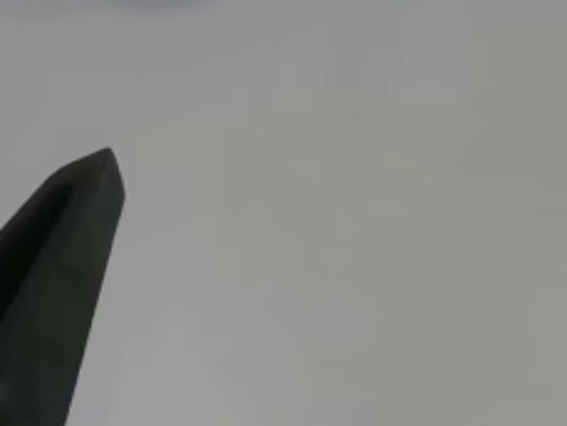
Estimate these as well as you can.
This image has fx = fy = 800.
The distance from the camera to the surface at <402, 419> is 251mm.
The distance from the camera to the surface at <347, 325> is 283mm.
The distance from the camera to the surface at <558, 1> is 431mm.
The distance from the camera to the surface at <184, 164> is 361mm.
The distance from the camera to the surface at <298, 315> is 289mm.
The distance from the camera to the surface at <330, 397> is 261mm.
